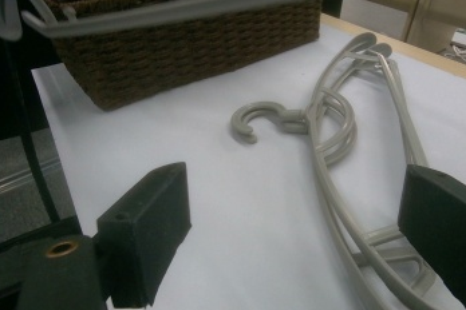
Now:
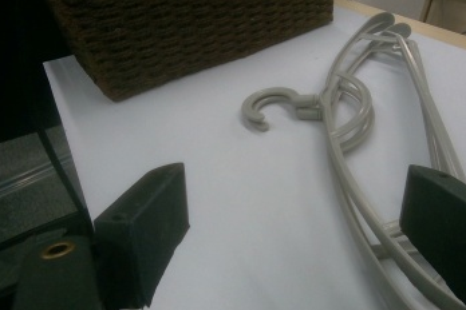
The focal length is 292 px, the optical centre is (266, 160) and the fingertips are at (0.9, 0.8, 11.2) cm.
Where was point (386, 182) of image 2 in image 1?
[367, 194]
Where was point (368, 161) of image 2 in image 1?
[350, 174]
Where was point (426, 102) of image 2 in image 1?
[404, 119]
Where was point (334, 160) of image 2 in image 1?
[318, 173]
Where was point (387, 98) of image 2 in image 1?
[369, 114]
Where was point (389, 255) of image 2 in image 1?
[368, 263]
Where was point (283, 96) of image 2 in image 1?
[271, 110]
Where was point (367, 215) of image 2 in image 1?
[349, 225]
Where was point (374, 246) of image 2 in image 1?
[354, 254]
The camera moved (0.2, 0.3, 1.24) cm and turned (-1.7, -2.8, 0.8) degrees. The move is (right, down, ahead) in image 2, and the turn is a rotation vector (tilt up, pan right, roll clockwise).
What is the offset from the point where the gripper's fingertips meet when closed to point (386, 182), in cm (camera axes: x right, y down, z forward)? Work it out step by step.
Match in image 1: (367, 194)
Lens distortion: small
Corrected for the turn = (367, 194) rotated by (1.7, 2.8, -0.8) degrees = (383, 184)
Disparity in x = 383 - 386 = -3 px, too small to triangulate
Estimated depth ~ 24.9 cm
Right of the camera = (x - centre x) * depth / focal length = (386 - 266) * 24.9 / 292 = 10.2 cm
Down from the camera = (y - centre y) * depth / focal length = (182 - 160) * 24.9 / 292 = 1.9 cm
Offset = (right, down, depth) - fingertips = (10.2, 1.9, 24.9) - (0.9, 0.8, 11.2) = (9.3, 1.1, 13.7) cm
Would the fingertips close on that exact spot? no
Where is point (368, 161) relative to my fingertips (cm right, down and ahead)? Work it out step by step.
Match in image 1: (350, 174)
Lens distortion: small
Corrected for the turn = (350, 174) rotated by (1.7, 2.8, -0.8) degrees = (366, 164)
Disparity in y = 164 - 161 = 3 px, too small to triangulate
Estimated depth ~ 26.8 cm
Right of the camera = (x - centre x) * depth / focal length = (368 - 266) * 26.8 / 292 = 9.4 cm
Down from the camera = (y - centre y) * depth / focal length = (161 - 160) * 26.8 / 292 = 0.1 cm
Offset = (right, down, depth) - fingertips = (9.4, 0.1, 26.8) - (0.9, 0.8, 11.2) = (8.5, -0.7, 15.6) cm
Would the fingertips close on that exact spot? no
